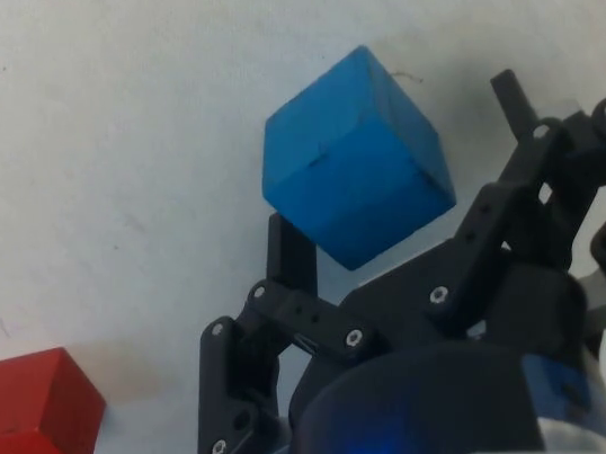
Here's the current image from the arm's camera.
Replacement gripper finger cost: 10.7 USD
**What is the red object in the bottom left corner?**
It is a red block, only partly in view.

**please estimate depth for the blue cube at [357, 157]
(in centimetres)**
Around 22.7 centimetres.

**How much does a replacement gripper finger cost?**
A replacement gripper finger costs 10.7 USD.

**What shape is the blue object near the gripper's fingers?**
A cube

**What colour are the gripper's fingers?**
Black

